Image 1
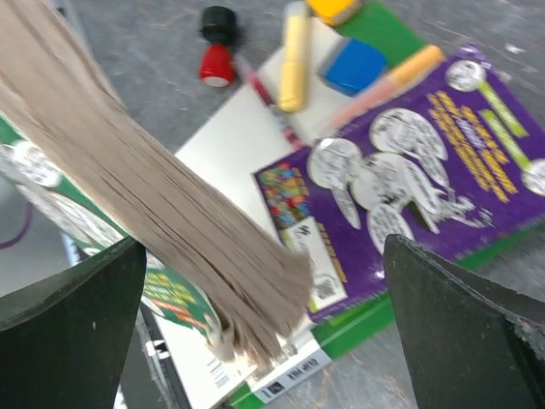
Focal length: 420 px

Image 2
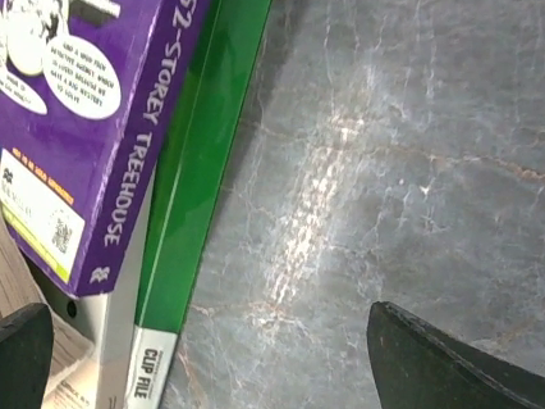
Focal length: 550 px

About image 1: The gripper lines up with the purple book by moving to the right.
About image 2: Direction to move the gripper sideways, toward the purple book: left.
